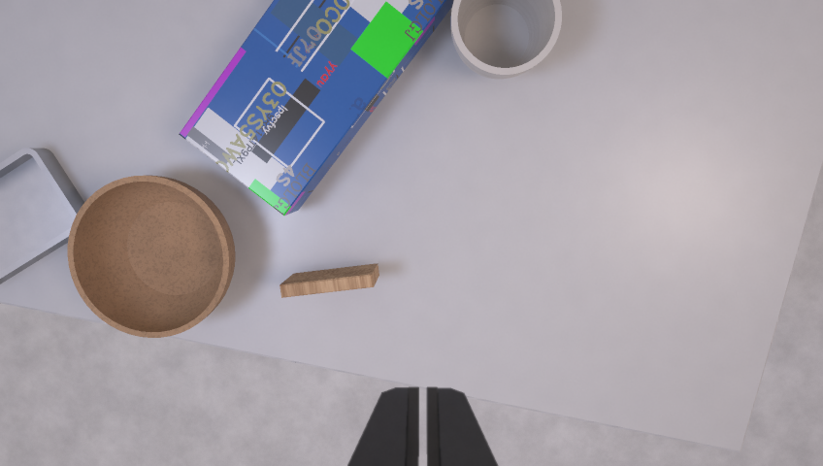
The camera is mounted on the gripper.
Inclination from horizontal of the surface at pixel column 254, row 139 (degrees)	0
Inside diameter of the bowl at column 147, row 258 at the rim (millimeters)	91
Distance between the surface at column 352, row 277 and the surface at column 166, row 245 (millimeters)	131
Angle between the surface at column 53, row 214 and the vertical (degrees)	90
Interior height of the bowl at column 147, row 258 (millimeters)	35
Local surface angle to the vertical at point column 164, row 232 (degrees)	90
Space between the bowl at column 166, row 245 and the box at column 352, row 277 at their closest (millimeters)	30
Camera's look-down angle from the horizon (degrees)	82
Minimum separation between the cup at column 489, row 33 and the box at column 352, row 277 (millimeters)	132
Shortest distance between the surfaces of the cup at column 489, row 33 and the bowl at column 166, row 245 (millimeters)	169
